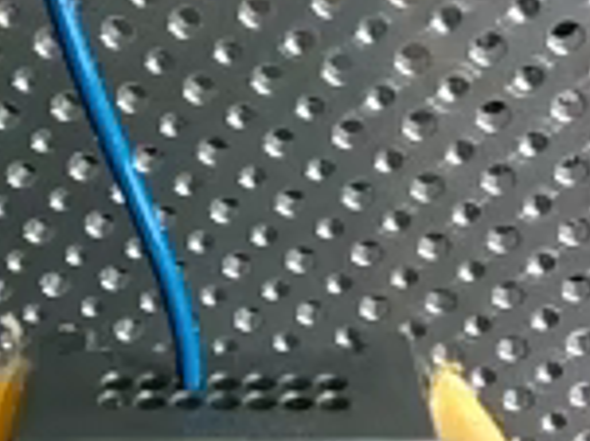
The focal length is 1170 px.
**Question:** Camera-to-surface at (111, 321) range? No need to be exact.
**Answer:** 38 centimetres

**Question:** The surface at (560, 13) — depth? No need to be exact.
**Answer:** 32 centimetres

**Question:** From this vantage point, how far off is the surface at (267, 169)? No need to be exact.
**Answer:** 35 centimetres

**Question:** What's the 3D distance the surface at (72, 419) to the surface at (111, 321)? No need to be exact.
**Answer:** 27 centimetres

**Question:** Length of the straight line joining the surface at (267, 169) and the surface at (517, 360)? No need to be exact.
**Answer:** 10 centimetres

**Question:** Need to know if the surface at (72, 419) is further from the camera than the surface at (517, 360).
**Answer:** No

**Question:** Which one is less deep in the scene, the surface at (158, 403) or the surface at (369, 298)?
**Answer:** The surface at (158, 403)

